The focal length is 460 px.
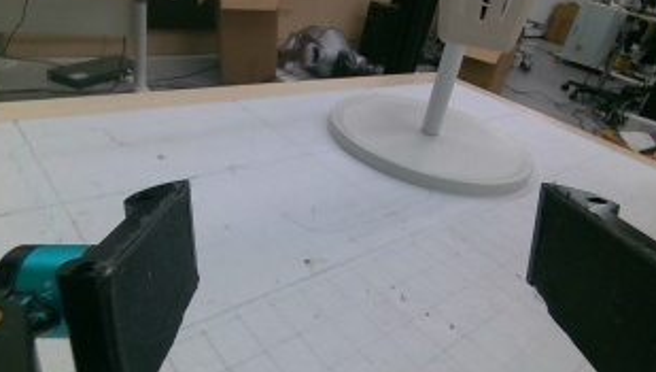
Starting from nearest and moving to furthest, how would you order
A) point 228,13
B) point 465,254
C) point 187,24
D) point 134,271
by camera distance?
point 134,271 < point 465,254 < point 228,13 < point 187,24

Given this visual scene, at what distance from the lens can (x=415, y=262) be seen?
0.981 ft

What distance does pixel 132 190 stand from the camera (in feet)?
1.019

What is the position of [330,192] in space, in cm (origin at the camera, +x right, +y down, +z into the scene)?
(0.1, 0.5, 35.7)

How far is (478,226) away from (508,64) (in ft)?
10.595

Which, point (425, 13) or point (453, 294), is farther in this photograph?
point (425, 13)

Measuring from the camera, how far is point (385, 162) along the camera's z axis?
401 mm

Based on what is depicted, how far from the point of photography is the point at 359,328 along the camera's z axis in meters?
0.240

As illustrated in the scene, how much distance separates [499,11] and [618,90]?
405.4 cm

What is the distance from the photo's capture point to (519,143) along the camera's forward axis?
50.3 cm

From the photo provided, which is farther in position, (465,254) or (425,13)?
(425,13)

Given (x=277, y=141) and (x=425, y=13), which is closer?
(x=277, y=141)

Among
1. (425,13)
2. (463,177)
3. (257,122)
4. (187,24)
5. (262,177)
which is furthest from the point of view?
(187,24)

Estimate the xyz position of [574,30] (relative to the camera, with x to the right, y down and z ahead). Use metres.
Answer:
(2.258, -1.422, 4.256)

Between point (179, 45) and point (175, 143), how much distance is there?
2545 mm

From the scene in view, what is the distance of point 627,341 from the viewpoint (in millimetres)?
72

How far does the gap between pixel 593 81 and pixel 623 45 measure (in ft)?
1.126

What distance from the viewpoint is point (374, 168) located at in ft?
1.339

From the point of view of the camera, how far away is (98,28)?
6.132 feet

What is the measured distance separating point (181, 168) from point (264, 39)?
219.4 cm

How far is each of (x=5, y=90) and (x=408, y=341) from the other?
224.4cm

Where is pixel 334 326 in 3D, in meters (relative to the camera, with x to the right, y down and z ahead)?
(0.003, 0.073, 0.239)

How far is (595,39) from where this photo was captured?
4078 millimetres
